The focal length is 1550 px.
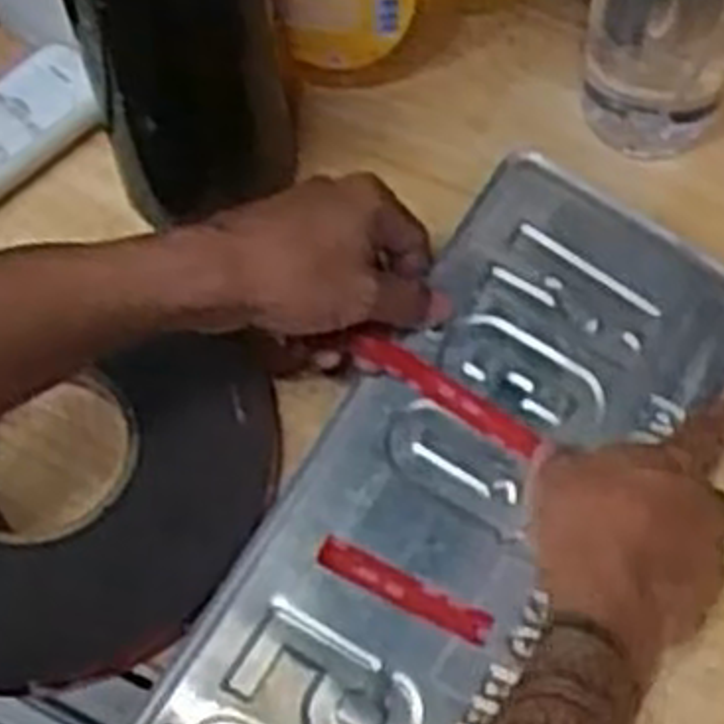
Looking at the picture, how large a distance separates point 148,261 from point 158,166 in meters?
0.114

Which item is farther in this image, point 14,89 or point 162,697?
point 14,89

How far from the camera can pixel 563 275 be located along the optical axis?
66.4 cm

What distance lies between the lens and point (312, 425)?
669 millimetres

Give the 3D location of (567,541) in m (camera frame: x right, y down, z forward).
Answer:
(0.071, 0.062, 0.532)

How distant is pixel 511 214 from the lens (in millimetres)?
672

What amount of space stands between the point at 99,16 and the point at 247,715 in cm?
26.8

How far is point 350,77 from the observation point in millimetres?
736

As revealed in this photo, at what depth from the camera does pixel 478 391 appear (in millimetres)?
645

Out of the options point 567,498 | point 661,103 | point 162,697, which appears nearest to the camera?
point 567,498

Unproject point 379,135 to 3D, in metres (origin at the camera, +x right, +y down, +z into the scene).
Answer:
(0.009, -0.107, 0.728)

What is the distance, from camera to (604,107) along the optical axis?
0.724 metres

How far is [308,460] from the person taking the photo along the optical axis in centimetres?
63.5

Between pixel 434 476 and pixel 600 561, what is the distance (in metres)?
0.122

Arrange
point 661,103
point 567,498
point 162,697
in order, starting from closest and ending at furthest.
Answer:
point 567,498
point 162,697
point 661,103

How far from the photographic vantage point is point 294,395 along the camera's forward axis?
671 mm

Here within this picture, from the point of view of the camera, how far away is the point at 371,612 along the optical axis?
614 millimetres

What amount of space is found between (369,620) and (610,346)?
0.155 m

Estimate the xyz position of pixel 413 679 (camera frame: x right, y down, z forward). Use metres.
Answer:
(0.020, 0.123, 0.604)

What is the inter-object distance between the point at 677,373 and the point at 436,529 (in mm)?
124

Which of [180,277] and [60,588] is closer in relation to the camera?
[180,277]

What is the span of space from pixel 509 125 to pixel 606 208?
0.252ft

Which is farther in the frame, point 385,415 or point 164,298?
point 385,415
